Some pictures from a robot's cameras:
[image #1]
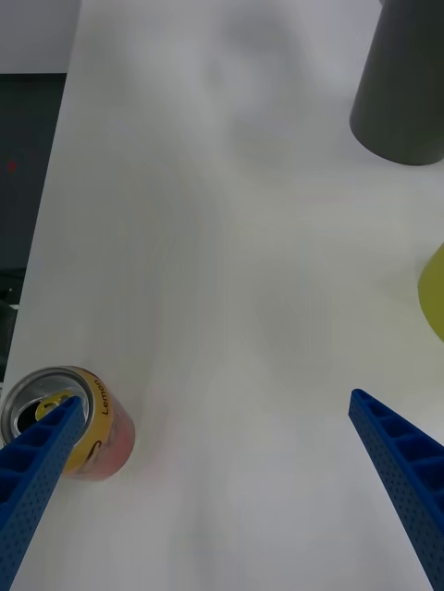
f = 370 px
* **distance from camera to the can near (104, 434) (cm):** 23
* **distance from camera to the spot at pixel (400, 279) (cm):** 42
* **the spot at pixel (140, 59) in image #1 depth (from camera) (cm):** 62
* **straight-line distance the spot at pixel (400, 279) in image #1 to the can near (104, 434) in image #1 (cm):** 36
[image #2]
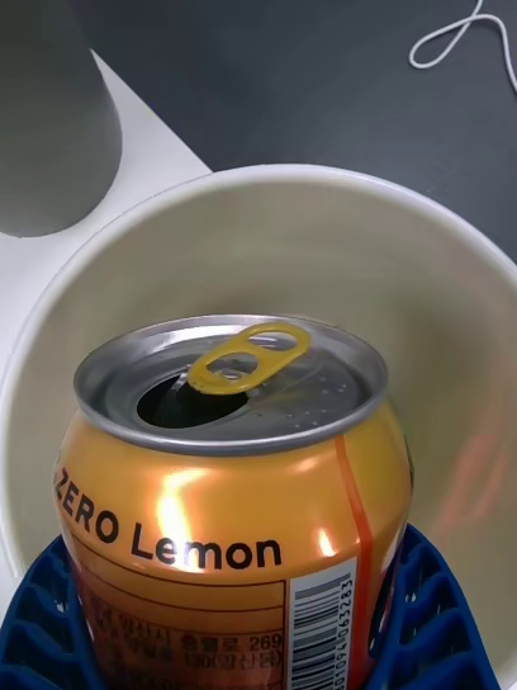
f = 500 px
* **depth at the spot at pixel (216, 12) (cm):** 47
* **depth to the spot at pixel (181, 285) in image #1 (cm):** 40
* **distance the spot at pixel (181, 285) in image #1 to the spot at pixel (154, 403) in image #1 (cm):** 13
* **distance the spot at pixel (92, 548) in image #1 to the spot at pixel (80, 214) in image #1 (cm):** 35
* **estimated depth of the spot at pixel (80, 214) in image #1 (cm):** 45
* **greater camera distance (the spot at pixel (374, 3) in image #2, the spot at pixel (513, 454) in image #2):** spot at pixel (374, 3) in image #2
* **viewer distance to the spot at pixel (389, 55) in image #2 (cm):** 47
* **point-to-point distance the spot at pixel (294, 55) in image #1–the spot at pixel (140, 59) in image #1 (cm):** 28
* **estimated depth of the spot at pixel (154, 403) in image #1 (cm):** 34
